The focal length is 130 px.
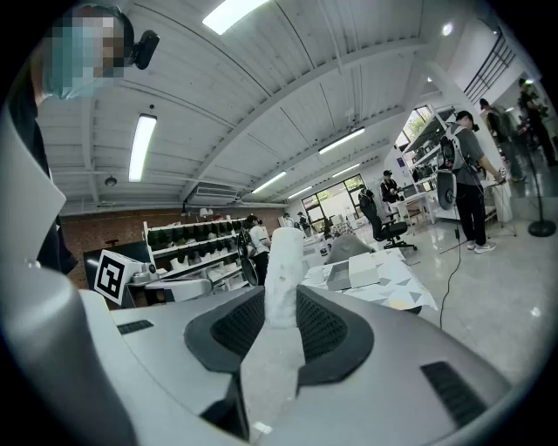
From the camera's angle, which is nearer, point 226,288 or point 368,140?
point 226,288

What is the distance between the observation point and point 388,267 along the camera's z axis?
605mm

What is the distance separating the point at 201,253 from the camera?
255.2 centimetres

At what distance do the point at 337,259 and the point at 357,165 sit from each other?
4.96 m

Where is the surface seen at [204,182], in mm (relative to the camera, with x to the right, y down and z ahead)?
(-1936, -1016, 3017)

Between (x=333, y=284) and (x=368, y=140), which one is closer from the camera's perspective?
(x=333, y=284)

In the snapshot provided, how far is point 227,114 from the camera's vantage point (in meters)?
1.60

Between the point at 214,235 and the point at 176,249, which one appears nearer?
the point at 176,249

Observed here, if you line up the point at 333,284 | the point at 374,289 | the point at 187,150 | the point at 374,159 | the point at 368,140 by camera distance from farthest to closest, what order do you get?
the point at 374,159
the point at 368,140
the point at 187,150
the point at 333,284
the point at 374,289

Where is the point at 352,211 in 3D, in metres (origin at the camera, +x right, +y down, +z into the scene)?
(2.935, -0.448, 4.957)

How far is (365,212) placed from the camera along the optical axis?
6.948 feet

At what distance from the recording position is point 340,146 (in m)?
3.67

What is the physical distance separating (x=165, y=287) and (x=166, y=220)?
3.60 m

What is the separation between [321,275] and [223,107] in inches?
92.88

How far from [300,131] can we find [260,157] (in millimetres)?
1129

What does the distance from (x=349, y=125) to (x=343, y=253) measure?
3.27 metres

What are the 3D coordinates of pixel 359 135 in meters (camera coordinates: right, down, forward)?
(2.391, -2.627, 3.204)

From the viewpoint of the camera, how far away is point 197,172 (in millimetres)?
2481

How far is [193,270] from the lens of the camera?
2.34 meters

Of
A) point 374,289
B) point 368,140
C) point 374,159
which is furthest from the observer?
point 374,159

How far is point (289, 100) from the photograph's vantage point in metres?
1.68

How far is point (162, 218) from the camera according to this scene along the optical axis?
2578mm

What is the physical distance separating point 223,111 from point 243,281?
3613 millimetres
